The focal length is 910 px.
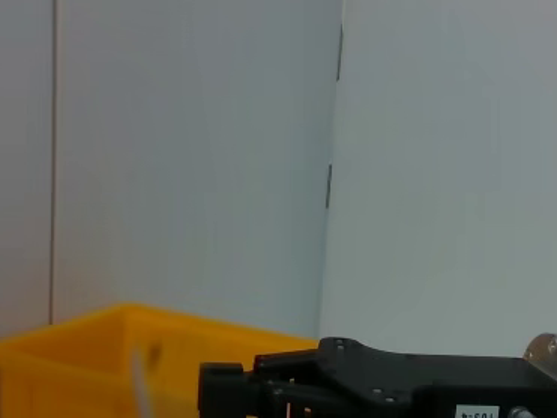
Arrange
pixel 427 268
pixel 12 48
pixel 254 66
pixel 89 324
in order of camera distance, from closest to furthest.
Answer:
pixel 12 48, pixel 89 324, pixel 254 66, pixel 427 268

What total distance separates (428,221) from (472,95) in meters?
0.12

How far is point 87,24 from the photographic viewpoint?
1.885 ft

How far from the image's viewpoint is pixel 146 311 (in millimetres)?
624

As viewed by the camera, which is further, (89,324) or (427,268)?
(427,268)

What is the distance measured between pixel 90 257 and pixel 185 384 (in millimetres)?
106

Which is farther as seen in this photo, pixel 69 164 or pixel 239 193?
pixel 239 193

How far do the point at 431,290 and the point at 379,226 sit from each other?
0.268 ft

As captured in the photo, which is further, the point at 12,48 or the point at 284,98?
the point at 284,98

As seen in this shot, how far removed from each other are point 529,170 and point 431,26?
0.526 feet

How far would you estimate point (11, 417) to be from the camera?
1.717 feet

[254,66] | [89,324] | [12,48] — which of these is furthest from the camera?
[254,66]

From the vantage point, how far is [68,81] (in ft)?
1.85

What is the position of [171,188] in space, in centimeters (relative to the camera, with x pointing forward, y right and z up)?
(67.9, -7.9, 1.5)

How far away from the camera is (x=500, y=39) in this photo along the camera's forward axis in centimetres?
84.0

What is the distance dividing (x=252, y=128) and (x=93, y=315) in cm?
24.3

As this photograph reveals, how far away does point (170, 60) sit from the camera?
65.6cm

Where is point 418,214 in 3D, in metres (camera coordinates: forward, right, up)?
(0.891, 0.135, -0.005)

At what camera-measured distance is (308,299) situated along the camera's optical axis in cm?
92.4

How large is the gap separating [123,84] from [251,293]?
26.7 centimetres

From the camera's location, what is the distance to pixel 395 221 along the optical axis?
2.957 ft

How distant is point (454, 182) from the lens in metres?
0.87

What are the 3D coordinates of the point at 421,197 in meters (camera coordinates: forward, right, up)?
(0.887, 0.137, 0.011)
